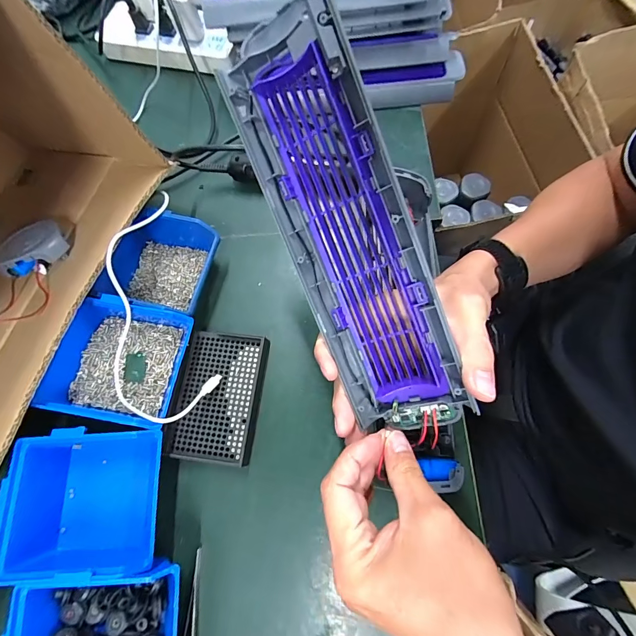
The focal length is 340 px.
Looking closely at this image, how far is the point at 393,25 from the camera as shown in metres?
0.45

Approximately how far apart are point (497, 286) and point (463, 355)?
0.396ft

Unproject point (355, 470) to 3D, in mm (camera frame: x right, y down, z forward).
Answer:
(24, 99, 224)

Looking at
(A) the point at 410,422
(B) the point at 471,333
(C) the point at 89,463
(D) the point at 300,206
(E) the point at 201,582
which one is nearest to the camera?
(B) the point at 471,333

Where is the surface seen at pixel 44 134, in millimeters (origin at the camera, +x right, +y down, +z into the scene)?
(-366, -245, 459)

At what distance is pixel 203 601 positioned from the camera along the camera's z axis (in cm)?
32.8

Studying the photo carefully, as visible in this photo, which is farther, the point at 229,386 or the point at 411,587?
the point at 229,386

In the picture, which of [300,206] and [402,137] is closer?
[300,206]

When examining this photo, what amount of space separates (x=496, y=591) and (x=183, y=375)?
324 mm

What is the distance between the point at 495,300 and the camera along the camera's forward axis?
0.32 meters

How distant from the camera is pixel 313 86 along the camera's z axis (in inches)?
8.61

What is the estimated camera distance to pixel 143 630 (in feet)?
1.02

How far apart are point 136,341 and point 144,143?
21.3 cm

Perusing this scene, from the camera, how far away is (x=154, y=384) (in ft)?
1.24

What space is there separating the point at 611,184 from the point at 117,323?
21.42 inches

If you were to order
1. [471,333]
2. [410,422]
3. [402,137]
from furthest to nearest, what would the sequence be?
[402,137] → [410,422] → [471,333]

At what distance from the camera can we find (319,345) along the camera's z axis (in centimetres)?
25.2

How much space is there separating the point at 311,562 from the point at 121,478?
0.22 metres

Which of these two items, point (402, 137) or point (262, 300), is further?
point (402, 137)

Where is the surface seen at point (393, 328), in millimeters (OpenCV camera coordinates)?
(55, 8, 249)

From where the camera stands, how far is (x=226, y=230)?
1.501 feet

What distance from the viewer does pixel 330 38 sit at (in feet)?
0.63

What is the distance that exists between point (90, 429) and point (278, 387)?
18.3 centimetres
